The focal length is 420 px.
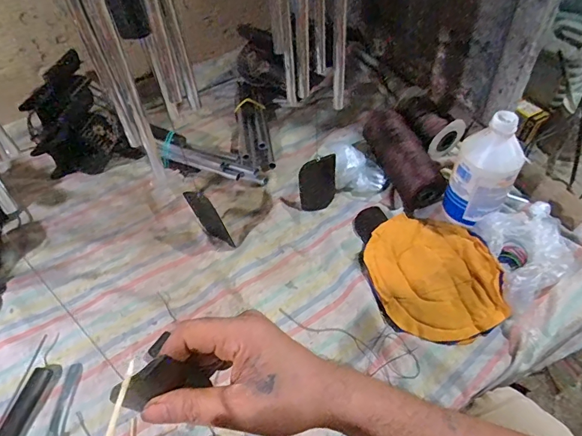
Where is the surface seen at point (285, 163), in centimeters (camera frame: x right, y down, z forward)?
(-0.9, -8.5, 65.5)

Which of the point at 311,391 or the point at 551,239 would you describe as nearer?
the point at 311,391

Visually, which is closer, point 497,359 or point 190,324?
point 190,324

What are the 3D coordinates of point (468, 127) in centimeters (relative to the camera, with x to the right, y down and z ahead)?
(26.4, -13.5, 62.6)

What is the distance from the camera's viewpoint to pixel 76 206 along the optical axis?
63.6cm

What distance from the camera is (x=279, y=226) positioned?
22.69 inches

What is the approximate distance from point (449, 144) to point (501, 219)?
153 millimetres

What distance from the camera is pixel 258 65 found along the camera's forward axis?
75.3cm

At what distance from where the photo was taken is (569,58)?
31.94 inches

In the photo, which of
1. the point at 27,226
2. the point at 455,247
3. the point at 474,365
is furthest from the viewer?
the point at 27,226

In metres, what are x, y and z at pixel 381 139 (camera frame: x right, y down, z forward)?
(0.132, -0.115, 0.615)

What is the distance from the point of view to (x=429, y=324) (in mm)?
474

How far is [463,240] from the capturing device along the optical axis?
20.93 inches

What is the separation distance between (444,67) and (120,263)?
538 millimetres

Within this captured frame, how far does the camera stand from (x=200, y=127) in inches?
29.85

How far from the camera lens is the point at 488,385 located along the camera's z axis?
17.07 inches

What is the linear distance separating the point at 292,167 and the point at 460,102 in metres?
0.269

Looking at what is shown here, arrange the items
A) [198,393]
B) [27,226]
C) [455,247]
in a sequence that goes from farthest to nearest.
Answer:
[27,226] > [455,247] > [198,393]

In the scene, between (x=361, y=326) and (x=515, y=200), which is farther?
(x=515, y=200)

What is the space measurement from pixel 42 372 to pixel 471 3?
67.7cm

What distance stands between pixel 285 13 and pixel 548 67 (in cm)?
56.1

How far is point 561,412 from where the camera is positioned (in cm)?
81.0

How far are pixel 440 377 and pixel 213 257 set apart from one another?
302 mm
